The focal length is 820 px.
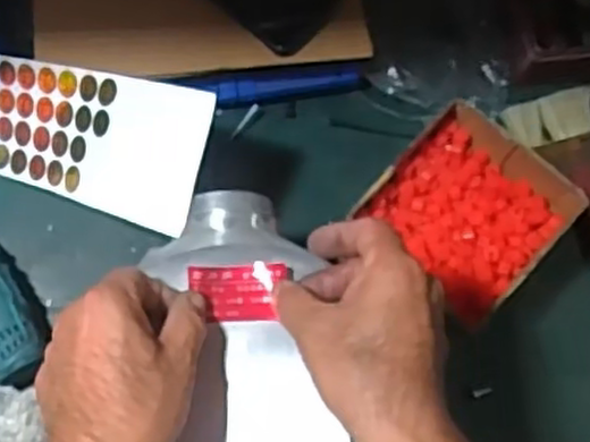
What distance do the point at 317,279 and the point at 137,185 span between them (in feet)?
0.57

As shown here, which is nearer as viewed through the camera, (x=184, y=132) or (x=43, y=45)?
(x=184, y=132)

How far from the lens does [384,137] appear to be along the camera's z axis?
0.78 m

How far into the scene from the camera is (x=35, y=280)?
0.71m

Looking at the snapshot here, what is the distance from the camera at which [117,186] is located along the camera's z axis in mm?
622

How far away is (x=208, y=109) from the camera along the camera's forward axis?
56.9cm

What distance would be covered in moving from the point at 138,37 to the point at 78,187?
15.0 cm

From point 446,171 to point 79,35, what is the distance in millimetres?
338

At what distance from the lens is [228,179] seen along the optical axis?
0.73m

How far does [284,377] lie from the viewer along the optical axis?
0.51 m

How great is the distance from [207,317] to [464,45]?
0.45 m

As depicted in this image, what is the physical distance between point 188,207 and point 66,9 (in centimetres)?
24.7

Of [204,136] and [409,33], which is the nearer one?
[204,136]

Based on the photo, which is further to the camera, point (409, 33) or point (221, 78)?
point (409, 33)

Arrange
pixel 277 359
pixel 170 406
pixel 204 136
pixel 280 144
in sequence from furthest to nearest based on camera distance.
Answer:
pixel 280 144, pixel 204 136, pixel 277 359, pixel 170 406

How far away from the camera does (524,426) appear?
2.337ft

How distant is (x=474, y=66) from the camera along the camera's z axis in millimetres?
821

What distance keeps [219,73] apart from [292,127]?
101mm

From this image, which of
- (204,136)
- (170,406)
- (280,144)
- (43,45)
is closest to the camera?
(170,406)

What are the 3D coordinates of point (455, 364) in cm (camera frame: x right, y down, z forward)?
(13.2, 11.9, 71.0)

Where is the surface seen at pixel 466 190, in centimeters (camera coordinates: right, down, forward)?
(14.3, -2.6, 71.0)

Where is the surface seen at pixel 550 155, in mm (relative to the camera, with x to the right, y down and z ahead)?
(233, -61, 777)

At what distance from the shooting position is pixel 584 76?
807 mm
